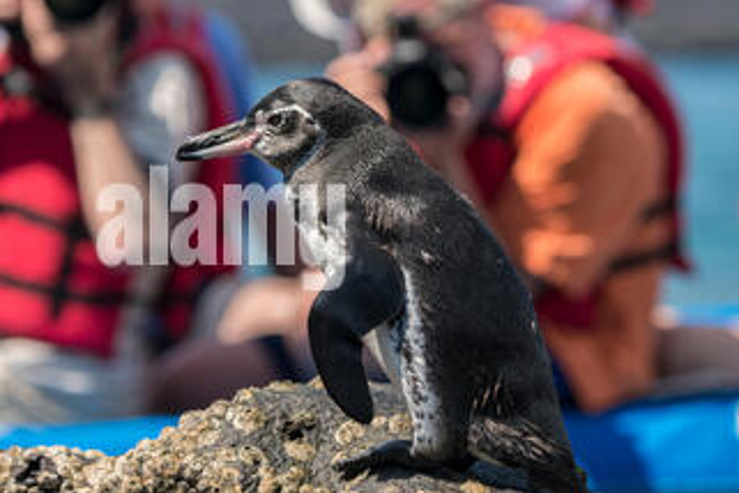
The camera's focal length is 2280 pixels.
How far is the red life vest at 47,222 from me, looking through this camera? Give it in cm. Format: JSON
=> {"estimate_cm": 356.5}
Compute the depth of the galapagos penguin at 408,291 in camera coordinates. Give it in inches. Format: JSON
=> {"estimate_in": 79.3}
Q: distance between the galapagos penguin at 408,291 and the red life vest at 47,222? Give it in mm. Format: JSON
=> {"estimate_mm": 1614}
